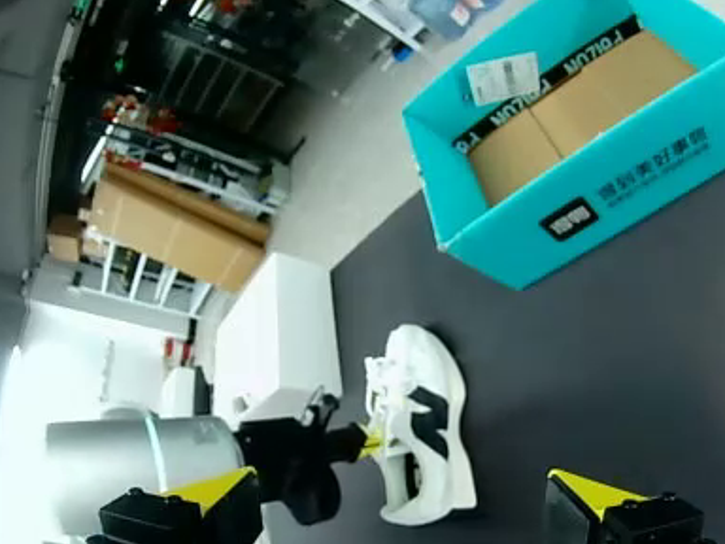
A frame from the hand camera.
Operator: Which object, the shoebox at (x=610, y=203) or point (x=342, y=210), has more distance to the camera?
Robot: Point (x=342, y=210).
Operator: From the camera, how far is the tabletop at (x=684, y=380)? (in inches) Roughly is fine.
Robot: 12 inches.
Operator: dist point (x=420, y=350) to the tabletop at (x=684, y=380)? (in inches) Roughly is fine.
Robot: 14 inches.
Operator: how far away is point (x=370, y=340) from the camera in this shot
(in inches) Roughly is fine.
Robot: 28 inches.
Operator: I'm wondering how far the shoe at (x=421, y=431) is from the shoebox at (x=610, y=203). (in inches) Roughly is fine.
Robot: 14 inches.
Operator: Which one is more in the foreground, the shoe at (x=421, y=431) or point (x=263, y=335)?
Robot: The shoe at (x=421, y=431).
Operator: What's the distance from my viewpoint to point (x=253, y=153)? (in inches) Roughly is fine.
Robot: 149 inches.
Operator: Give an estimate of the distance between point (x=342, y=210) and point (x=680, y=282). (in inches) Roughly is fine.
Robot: 97 inches.
